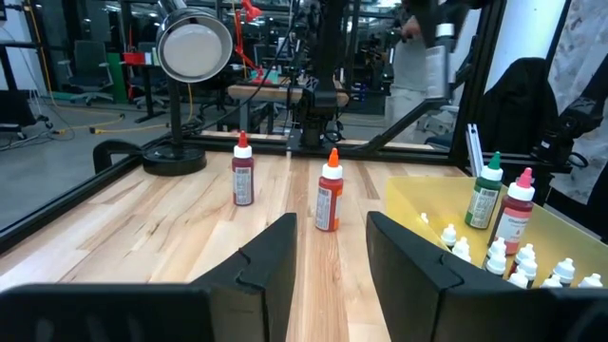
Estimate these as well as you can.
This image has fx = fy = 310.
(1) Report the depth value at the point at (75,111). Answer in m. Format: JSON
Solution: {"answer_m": 3.858}
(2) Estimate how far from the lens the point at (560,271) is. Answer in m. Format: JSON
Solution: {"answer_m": 0.335}
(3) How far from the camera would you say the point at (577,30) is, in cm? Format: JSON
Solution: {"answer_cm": 239.1}
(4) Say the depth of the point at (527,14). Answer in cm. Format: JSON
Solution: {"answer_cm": 290.4}
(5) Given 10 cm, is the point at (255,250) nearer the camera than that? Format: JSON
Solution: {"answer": true}
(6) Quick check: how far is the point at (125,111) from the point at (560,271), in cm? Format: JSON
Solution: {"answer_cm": 454.4}
